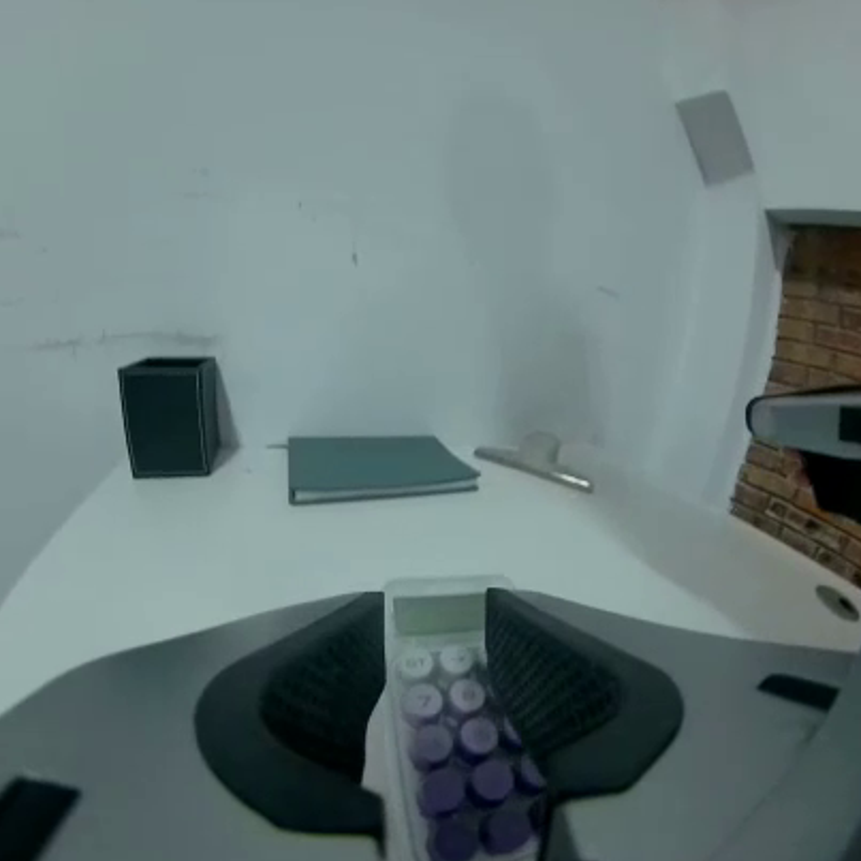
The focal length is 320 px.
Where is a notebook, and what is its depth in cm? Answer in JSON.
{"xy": [377, 468], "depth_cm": 38.1}
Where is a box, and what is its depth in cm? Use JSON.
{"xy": [169, 417], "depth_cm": 28.6}
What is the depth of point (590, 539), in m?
0.330
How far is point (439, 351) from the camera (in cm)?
48.2
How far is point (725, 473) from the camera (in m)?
0.781
